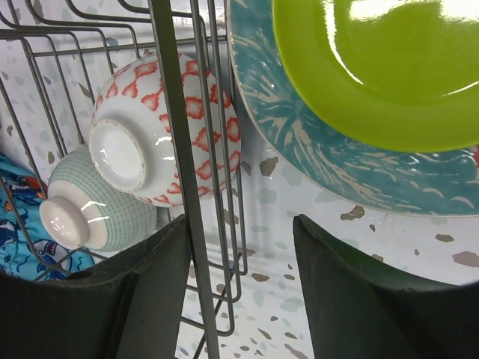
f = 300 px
Q: Is the lime-green plate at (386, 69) further left than the gripper is? Return JSON.
A: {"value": false}
Q: Compute the distance along the gripper's forward axis from the finger tips to the blue fish-patterned cloth at (19, 262). Answer in millimetres. A rough figure will do. Return JSON.
A: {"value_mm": 81}
Q: find the forward offset of the lime-green plate from the fingertips along the gripper's pointing direction
Answer in millimetres. A rough figure will do. Return JSON.
A: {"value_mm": 70}
Q: lateral offset of the blue fish-patterned cloth at (19, 262) from the end effector's fingertips. Answer in millimetres. A rough figure will do. Return JSON. Count left as positive.
A: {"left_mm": 292}
